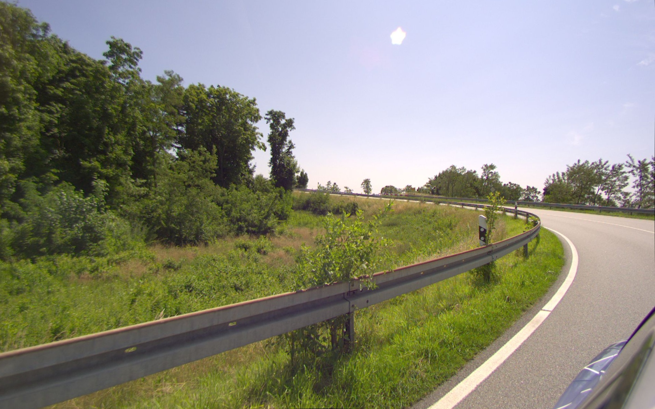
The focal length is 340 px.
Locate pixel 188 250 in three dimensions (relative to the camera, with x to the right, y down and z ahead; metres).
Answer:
(-8.47, 3.01, 21.28)

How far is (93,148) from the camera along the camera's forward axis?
24.5 meters

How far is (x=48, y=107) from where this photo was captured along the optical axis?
2695 cm

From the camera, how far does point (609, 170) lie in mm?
37845

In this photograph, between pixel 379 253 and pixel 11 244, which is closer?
pixel 11 244

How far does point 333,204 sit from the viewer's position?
214ft

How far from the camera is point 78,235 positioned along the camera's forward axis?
17622mm

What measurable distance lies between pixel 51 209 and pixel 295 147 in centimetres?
3918

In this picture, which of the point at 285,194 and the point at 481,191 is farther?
the point at 481,191

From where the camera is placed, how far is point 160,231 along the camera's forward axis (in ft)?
81.6

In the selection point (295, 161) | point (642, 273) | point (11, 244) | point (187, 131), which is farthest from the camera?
point (295, 161)

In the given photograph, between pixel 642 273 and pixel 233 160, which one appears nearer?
pixel 642 273

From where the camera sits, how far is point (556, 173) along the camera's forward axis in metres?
48.7

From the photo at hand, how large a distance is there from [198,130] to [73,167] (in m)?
20.0

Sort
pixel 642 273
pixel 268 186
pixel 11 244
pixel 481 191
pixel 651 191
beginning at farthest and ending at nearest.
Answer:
pixel 481 191 → pixel 268 186 → pixel 651 191 → pixel 11 244 → pixel 642 273

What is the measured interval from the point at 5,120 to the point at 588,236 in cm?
2867

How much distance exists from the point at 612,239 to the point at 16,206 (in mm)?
29956

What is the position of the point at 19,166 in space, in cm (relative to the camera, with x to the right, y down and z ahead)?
(-1656, -180, 1848)

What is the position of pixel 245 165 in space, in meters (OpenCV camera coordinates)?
(-11.31, -4.87, 49.07)

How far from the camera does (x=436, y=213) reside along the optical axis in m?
39.1

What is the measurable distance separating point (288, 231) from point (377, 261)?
17388 mm

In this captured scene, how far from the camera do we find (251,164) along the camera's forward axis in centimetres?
5008

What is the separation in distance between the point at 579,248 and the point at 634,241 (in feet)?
11.3
